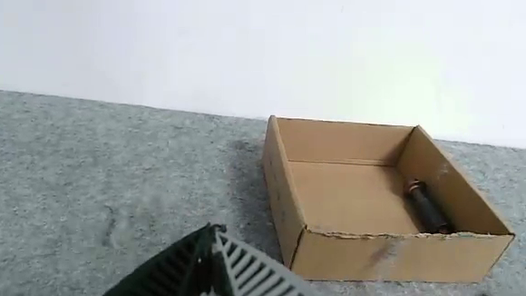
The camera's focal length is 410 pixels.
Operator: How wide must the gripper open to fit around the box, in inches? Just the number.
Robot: 6.3
